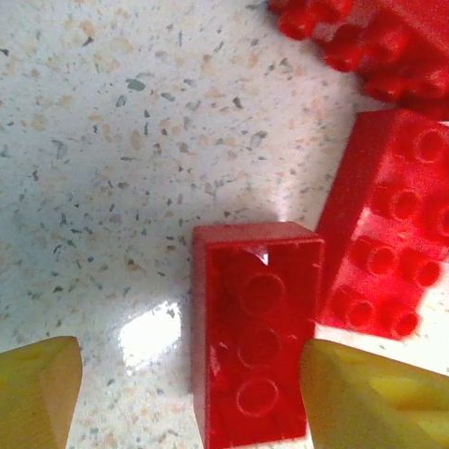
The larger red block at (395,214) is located 0.07 m from the end effector's fingertips.
